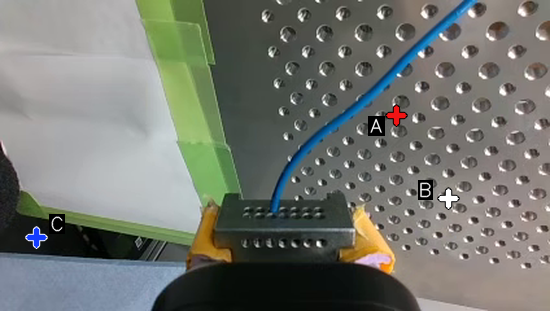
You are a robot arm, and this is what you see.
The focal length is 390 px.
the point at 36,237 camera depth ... 72.1cm
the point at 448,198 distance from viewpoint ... 25.8cm
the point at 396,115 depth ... 22.8cm
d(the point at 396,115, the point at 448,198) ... 7.3cm
